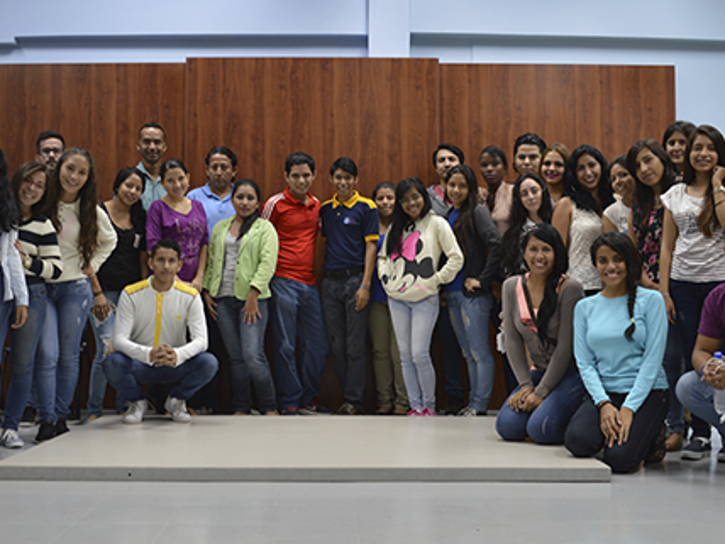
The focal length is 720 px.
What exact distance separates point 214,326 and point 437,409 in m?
1.58

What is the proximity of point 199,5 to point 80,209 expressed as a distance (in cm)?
296

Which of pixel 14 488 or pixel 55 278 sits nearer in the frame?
pixel 14 488

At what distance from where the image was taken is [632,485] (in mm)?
2594

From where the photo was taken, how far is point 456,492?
2449 mm

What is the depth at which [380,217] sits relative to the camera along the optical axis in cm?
460

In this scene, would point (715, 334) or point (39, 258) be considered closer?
point (715, 334)

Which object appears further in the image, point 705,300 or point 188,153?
point 188,153

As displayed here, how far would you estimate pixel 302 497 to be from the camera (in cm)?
234

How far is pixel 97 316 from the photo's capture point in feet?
13.0

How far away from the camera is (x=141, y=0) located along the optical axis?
19.3 ft

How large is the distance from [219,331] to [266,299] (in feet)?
1.21

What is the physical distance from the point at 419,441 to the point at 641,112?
10.8ft

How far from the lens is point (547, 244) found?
3.17 metres

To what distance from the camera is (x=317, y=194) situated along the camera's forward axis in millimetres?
4908

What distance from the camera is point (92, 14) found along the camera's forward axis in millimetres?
5834

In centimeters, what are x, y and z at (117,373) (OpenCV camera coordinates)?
(-124, 51, 358)

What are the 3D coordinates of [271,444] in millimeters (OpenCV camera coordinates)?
(-387, 736, 3050)

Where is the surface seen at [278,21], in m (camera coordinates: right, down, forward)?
(-0.70, -2.08, 5.94)

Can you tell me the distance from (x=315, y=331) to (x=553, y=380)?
1775mm

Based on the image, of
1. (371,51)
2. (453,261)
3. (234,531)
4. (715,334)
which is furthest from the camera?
(371,51)

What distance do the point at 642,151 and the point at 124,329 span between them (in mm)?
2740

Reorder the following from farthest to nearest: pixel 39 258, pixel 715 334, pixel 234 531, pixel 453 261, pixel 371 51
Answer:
pixel 371 51 > pixel 453 261 > pixel 39 258 > pixel 715 334 > pixel 234 531
